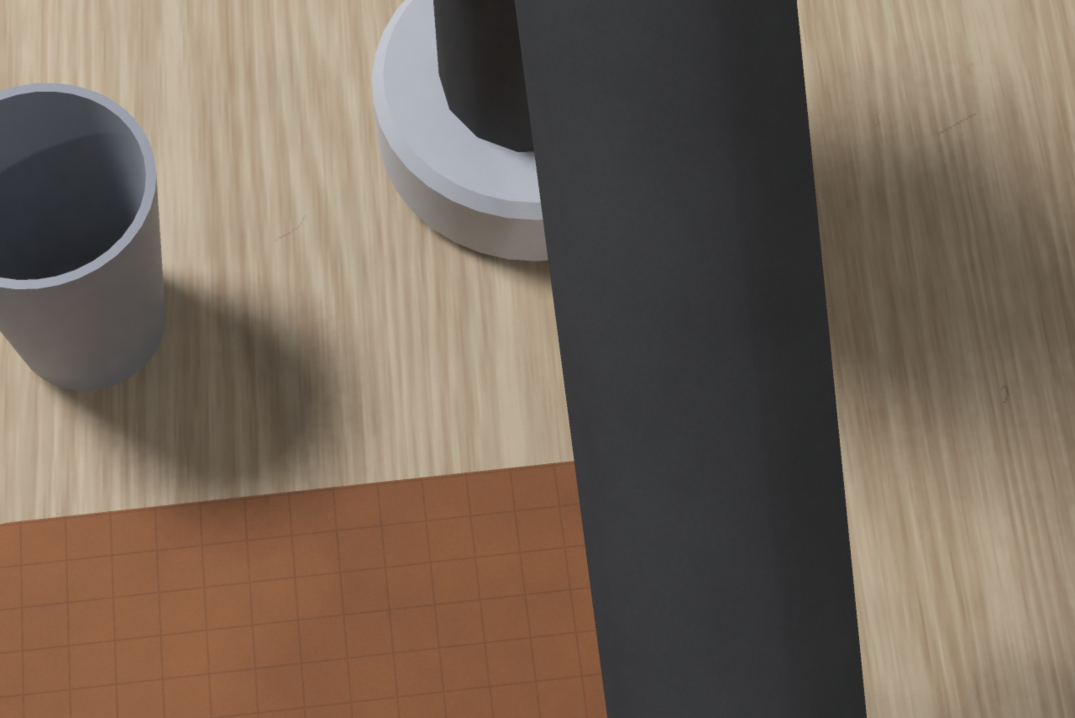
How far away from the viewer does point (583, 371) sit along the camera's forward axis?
507 mm

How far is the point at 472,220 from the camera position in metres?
0.724

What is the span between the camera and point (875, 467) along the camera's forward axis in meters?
0.711

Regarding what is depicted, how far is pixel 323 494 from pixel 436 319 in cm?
7.1

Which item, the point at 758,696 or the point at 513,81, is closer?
the point at 758,696

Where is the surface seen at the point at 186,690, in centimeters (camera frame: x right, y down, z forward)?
(-10.6, 10.0, 67.8)

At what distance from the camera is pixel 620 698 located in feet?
1.738

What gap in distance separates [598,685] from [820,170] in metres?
0.197

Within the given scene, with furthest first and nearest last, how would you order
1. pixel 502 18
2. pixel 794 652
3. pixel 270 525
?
pixel 270 525 > pixel 502 18 > pixel 794 652

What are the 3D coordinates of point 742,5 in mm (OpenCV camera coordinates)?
(43, -75, 477)

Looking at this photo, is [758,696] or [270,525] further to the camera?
[270,525]

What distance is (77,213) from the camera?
719mm

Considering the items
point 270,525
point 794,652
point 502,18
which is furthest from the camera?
point 270,525

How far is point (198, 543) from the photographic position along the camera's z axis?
2.295 feet

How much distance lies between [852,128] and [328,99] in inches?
7.07

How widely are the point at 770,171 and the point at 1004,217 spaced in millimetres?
284

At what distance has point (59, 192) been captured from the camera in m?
0.710

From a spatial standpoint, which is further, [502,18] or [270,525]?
[270,525]

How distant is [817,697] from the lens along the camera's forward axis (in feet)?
1.700

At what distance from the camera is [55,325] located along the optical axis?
66.8 cm

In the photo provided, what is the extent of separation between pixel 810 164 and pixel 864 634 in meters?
0.228

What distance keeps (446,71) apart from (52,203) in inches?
5.19

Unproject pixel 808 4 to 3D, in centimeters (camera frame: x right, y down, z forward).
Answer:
(9.5, -12.4, 79.0)
